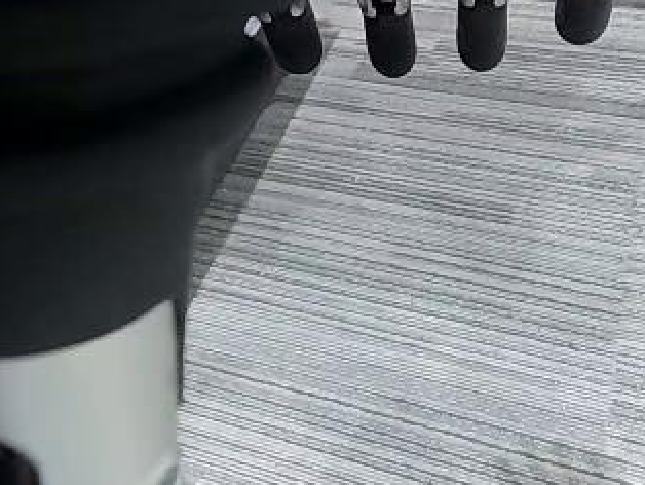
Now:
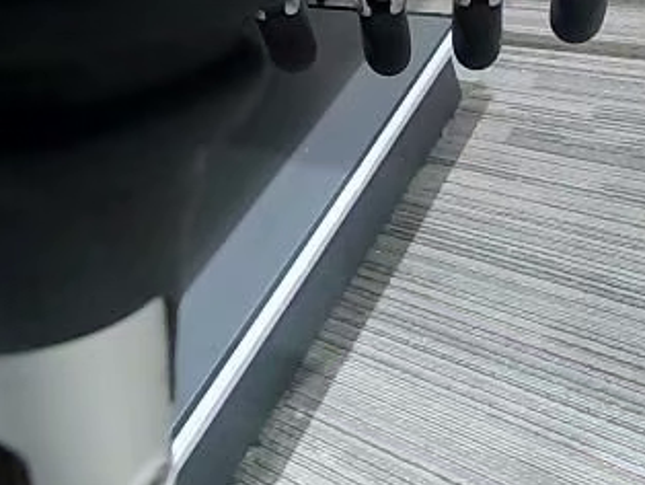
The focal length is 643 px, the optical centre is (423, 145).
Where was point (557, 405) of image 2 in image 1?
[403, 312]
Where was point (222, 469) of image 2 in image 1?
hidden
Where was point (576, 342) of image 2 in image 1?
[419, 254]
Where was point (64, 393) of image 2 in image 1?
on the gripper
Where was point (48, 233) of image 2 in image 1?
on the gripper
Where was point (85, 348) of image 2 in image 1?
on the gripper
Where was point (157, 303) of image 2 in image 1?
on the gripper
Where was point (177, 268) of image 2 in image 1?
on the gripper
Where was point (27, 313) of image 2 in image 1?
on the gripper
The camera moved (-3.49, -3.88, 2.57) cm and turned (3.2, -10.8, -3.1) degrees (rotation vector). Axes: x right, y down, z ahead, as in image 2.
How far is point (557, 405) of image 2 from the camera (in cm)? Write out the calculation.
Same point in image 1: (403, 312)
Lens distortion: small
Corrected for the turn = (403, 312) rotated by (-3.2, 10.8, 3.1) degrees = (515, 355)
Disparity in y = 355 - 405 = -50 px
Pixels from centre = 355 - 145 = 210 px
Depth = (focal length * move down - pixels from centre * move ahead) / disparity = (643 * (-3.88) - 210 * 2.57) / (-50) = (-2494.84 - 539.7) / (-50) = -3034.54 / (-50) = 60.7 cm
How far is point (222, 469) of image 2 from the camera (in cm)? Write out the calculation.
Same point in image 1: hidden, so can't triangulate
Depth by eye ~ 61.2 cm
